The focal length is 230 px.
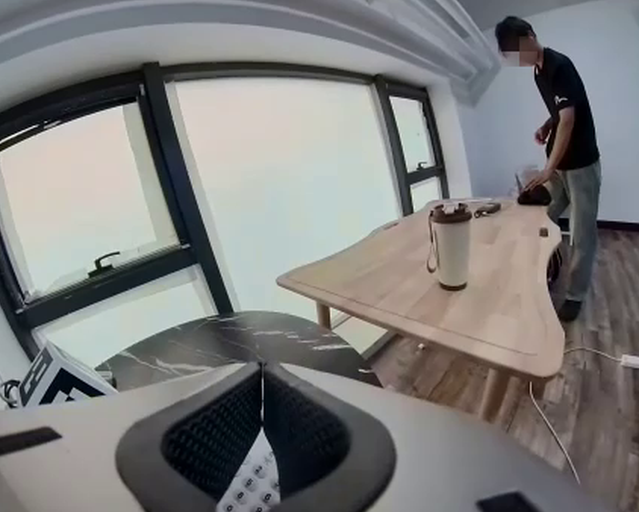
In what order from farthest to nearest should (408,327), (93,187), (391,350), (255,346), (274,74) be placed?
(391,350) > (274,74) > (93,187) > (255,346) > (408,327)

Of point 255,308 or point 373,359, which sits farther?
point 373,359

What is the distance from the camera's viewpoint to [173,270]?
856 mm

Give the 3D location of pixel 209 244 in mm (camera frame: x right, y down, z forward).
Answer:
(-479, -51, 926)

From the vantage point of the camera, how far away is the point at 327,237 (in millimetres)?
1494

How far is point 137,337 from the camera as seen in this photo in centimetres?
78.7

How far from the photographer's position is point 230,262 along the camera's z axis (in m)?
1.088

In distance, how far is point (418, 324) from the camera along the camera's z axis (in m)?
0.446

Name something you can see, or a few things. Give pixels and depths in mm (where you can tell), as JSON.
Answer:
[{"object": "jug", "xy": [450, 244], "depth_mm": 489}, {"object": "long wooden table", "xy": [504, 288]}, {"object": "keypad", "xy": [241, 509]}]

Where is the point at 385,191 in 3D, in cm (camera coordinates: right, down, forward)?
(54.8, -52.0, 186.6)

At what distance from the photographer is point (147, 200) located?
81.6 cm

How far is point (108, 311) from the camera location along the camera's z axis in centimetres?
70.1

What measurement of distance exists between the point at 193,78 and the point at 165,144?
43.8cm

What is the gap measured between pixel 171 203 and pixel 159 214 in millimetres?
88

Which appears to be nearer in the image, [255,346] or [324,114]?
[255,346]

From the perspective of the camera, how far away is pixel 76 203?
2.004 feet

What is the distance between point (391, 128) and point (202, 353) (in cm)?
201.3

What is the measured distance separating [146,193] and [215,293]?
0.564 metres
